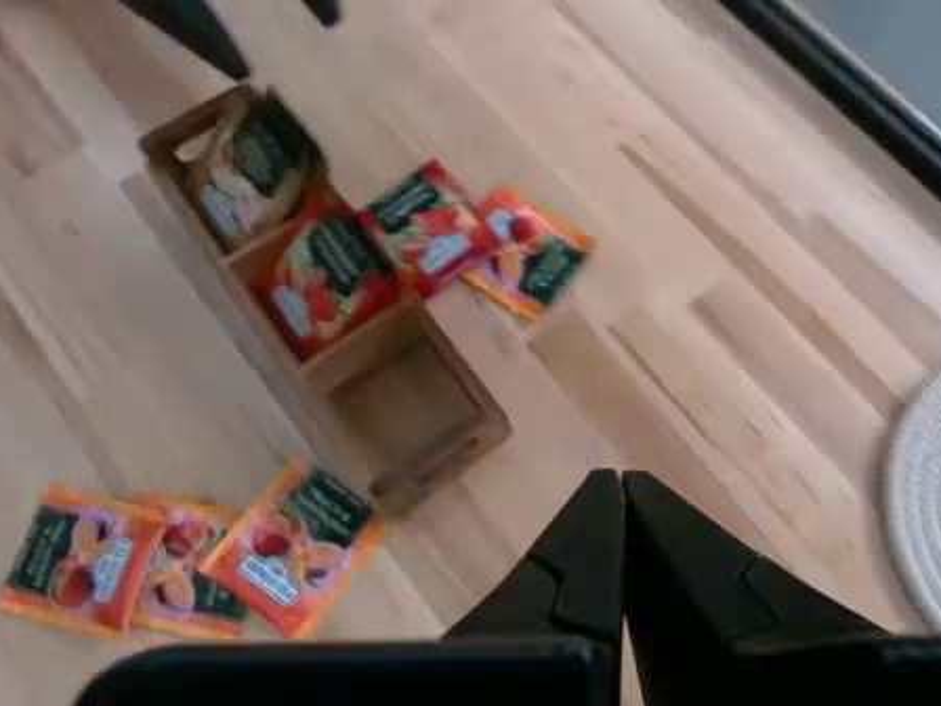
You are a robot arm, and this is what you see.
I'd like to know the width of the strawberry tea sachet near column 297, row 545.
About 6.6 cm across.

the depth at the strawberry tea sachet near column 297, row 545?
The strawberry tea sachet near column 297, row 545 sits about 35.9 cm away.

